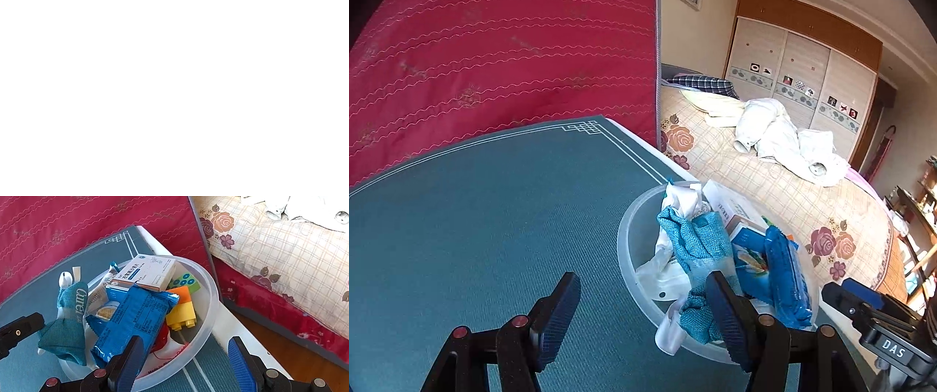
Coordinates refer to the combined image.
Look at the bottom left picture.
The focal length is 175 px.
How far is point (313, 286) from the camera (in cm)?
60.0
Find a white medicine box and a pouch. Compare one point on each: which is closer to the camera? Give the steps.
White medicine box: at (146, 271), depth ≈ 22.3 cm
Pouch: at (69, 328), depth ≈ 15.4 cm
Compare the depths: 15.4 < 22.3
Closer to the camera: pouch
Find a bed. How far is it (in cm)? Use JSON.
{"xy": [311, 259], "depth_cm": 60.1}
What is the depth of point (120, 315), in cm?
15.2
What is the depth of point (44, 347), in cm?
13.6
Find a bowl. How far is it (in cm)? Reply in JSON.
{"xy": [207, 328], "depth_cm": 16.0}
